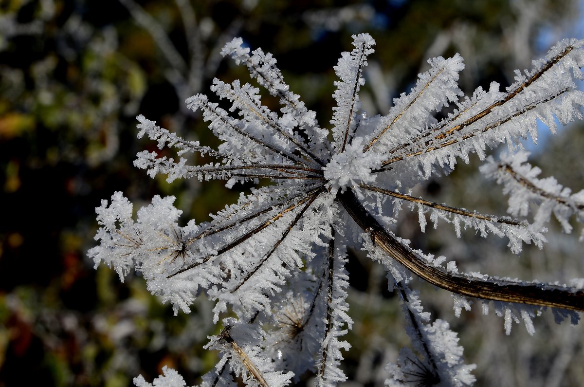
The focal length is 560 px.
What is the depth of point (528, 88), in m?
0.115
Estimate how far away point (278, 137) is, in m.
0.131
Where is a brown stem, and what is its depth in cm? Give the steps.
Position in the image: (441, 206)
Opposite edges: (359, 185), (519, 225)
Apparent span = √((519 − 359)² + (225 − 185)²) = 165 px
True span ≈ 3.5 cm
Distance = focal length × true span / apparent span = 560 × 3.5 / 165 = 11.9 cm
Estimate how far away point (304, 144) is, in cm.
12.9
